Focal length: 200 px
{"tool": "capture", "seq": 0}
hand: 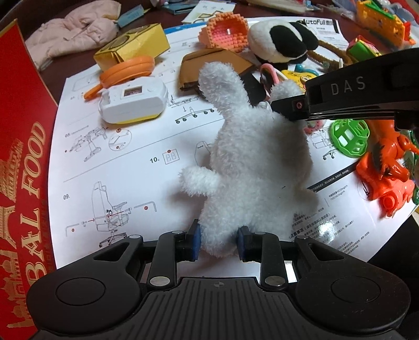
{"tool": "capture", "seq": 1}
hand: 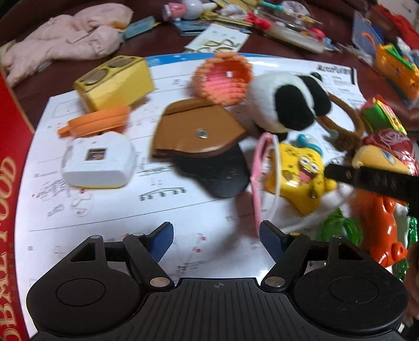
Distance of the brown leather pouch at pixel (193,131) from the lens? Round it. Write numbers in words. twenty-three centimetres
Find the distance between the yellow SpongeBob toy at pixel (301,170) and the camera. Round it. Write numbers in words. twenty-two centimetres
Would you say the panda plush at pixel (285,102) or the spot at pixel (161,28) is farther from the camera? the spot at pixel (161,28)
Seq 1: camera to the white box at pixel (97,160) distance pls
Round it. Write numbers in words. eighteen centimetres
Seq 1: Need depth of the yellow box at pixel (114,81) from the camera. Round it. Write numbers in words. twenty-one centimetres
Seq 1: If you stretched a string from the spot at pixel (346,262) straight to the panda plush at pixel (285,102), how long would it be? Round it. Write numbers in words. nineteen centimetres
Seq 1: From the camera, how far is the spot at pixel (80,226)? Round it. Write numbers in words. nineteen centimetres
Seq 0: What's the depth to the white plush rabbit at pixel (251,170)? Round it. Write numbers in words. fourteen centimetres
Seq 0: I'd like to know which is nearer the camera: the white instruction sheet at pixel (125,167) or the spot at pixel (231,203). the spot at pixel (231,203)
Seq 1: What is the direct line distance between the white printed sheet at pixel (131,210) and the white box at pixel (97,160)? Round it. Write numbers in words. seven centimetres
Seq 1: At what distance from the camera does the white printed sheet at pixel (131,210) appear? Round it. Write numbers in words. twenty centimetres
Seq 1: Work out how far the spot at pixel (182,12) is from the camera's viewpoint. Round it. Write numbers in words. fifty-four centimetres
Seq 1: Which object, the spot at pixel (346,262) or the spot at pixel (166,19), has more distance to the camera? the spot at pixel (166,19)
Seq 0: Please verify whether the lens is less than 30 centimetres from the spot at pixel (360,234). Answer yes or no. yes
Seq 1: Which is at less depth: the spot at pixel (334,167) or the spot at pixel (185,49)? the spot at pixel (334,167)
